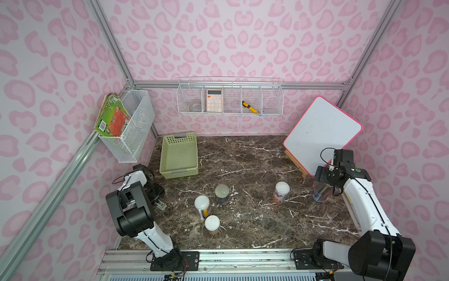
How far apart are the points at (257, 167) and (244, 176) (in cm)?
10.6
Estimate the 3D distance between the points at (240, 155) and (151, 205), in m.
0.67
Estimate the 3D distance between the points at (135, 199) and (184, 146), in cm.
69.8
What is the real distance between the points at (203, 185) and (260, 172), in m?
0.34
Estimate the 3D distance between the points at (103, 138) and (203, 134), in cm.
65.2
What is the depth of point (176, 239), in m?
0.81
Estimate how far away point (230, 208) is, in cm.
90.3
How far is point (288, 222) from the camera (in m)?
0.85
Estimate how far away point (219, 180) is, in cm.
100.4
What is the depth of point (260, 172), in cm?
103.8
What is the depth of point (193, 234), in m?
0.82
